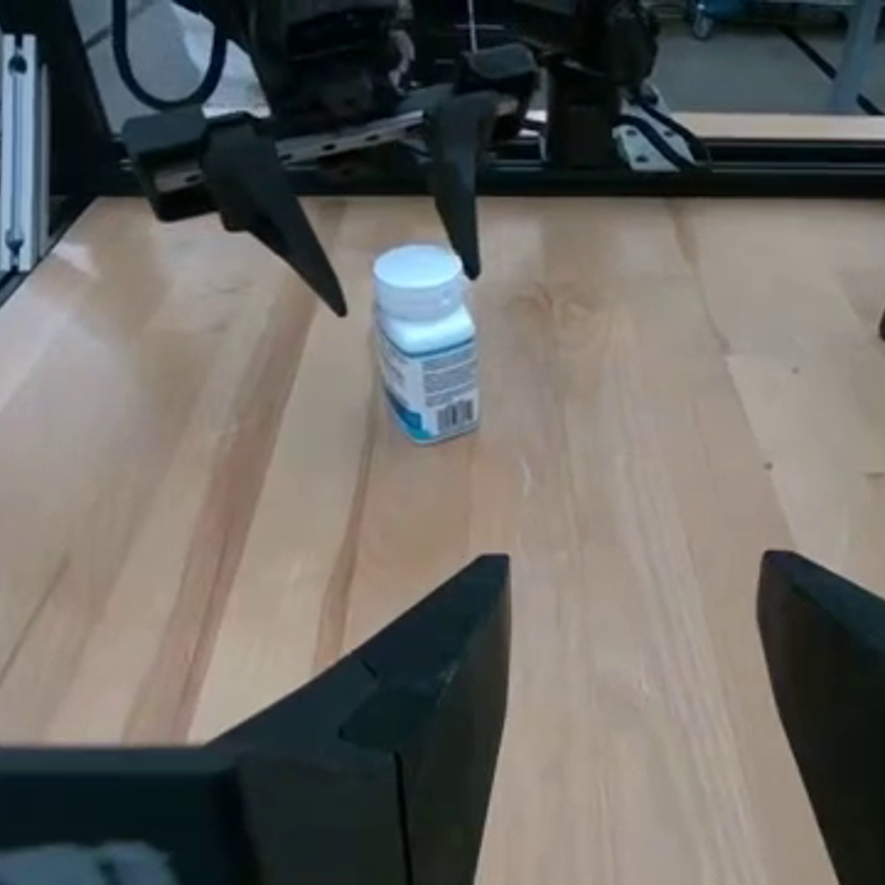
Operator: Relative to the gripper, how far over to the left or right is the vial seen at 424,330 (centimetres)? Answer in JSON. Positive means left.
Robot: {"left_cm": 7.1}
Operator: If the hand keeps moving straight where it points, how far until the fingertips are level with the vial seen at 424,330 (centimetres)? Answer in JSON.
Robot: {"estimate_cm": 25.6}
